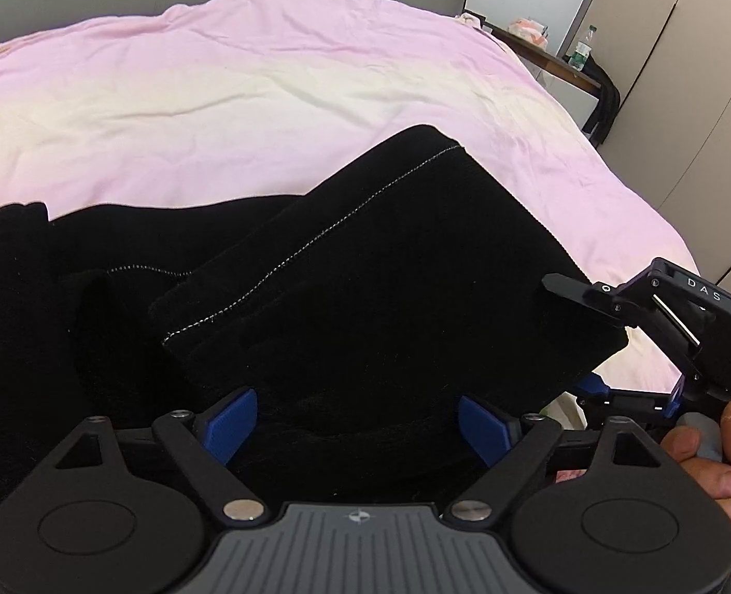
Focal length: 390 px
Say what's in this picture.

A gripper with blue-tipped jaws is over a black garment with white stitching on a bed, with a second gripper holding the fabric at the right.

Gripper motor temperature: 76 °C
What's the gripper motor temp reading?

76 °C

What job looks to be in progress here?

Black clothing is being handled on a bed, probably to fold or straighten it.

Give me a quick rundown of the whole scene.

A black garment with pale stitching lies on a bed with pink and cream bedding, and two grippers are in view, the right one held by a hand. Behind the bed there's a small table with a bottle on it and a dark cloth hanging beside it. Plain light-coloured panels stand at the right.

From this vantage point, how far off is the pink bedspread @ (253, 89)? Tell me briefly.

39.6 cm.

point (73, 259) vs the bedside table @ (553, 58), which is further away
Tell me briefly.

The bedside table @ (553, 58), by depth.

What's the spatial distance between the bedside table @ (553, 58) and the pink bedspread @ (253, 89)? Tell me briefly.

Around 116.5 cm.

